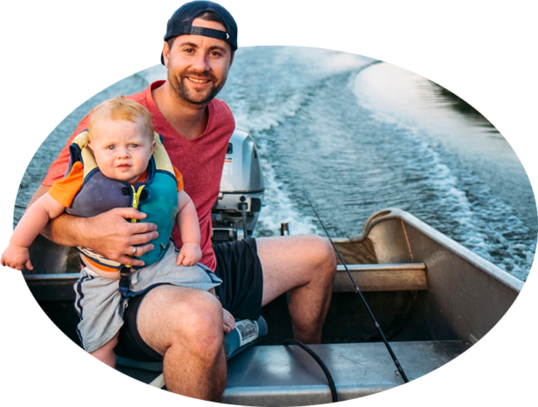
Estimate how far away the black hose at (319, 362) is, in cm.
129.1
